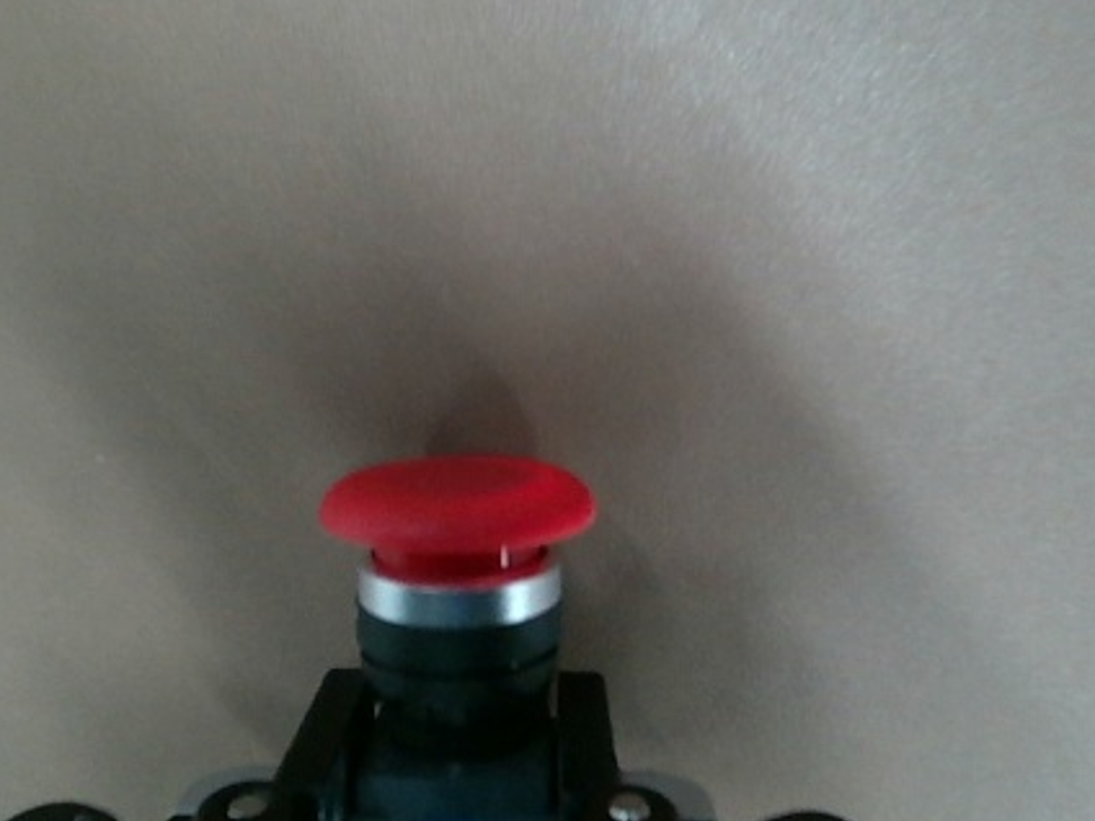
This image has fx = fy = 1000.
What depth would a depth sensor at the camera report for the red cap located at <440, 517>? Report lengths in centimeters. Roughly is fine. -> 14 cm
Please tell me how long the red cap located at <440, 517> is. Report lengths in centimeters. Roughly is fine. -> 4 cm
